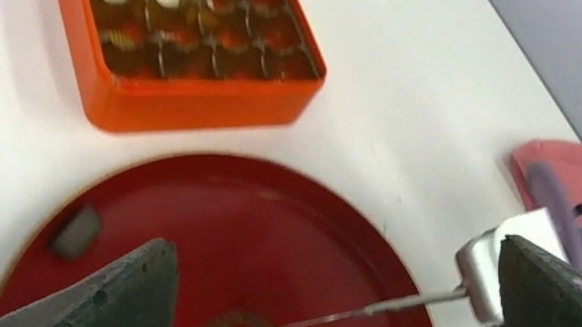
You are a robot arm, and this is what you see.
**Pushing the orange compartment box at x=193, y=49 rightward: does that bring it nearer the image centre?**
Yes

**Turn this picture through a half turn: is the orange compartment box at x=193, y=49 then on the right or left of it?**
Right

